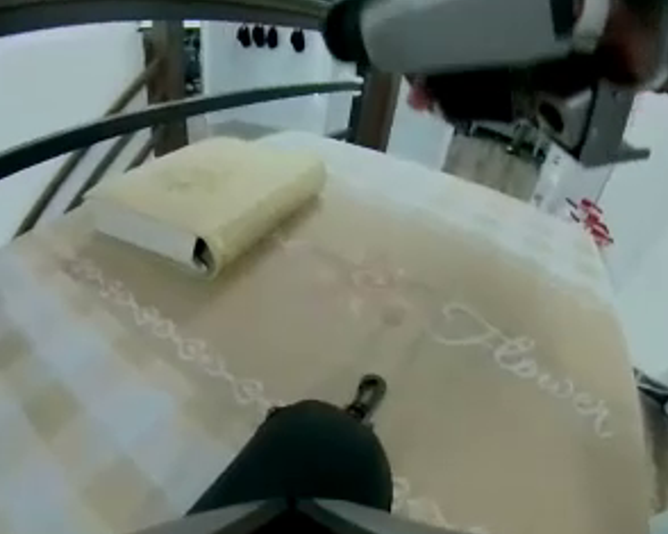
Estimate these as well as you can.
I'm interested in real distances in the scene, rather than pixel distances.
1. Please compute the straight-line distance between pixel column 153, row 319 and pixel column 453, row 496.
0.223 metres
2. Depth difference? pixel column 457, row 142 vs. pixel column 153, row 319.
4.126 metres
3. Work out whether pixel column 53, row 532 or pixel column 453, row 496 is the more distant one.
pixel column 453, row 496
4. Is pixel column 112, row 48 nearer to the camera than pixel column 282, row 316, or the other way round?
pixel column 282, row 316
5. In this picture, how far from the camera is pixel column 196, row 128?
3.261 metres
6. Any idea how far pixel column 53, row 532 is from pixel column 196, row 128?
3.734 metres
